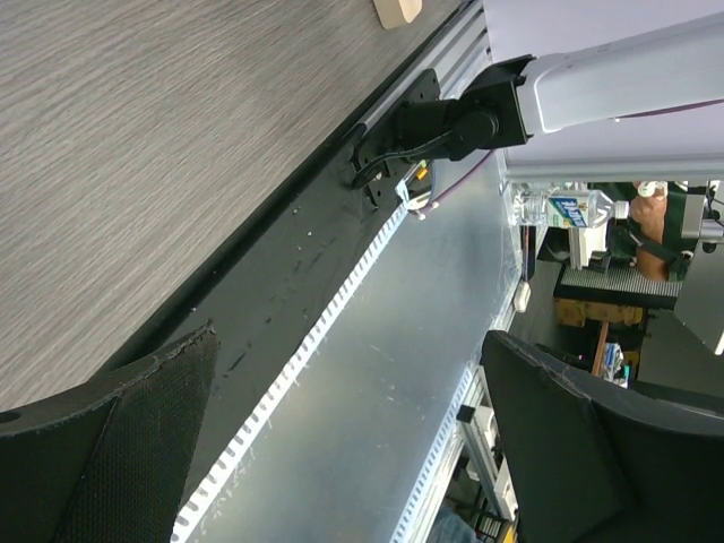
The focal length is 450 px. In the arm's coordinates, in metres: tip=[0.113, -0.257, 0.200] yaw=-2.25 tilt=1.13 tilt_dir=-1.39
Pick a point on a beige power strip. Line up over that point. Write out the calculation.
Beige power strip: pixel (401, 17)
Spot straight below the gripper: (94, 282)
Gap right in the image ≈ 0.298 m
Gap up in the image ≈ 0.244 m
Image right, in the arm's axes = (cos(yaw), sin(yaw)) = (cos(-2.25), sin(-2.25)) = (-0.628, -0.778)
Image up, in the arm's axes = (-sin(yaw), cos(yaw)) = (0.778, -0.628)
Move = gap right * image right + gap up * image up = 0.298 * (-0.628, -0.778) + 0.244 * (0.778, -0.628) = (0.003, -0.385) m
Goal = tip + move = (0.113, -0.257) + (0.003, -0.385) = (0.116, -0.642) m
Length of the move = sqrt(0.003^2 + (-0.385)^2) = 0.385 m
Lined up before the move (within 0.02 m)? 0.385 >= 0.02, so no
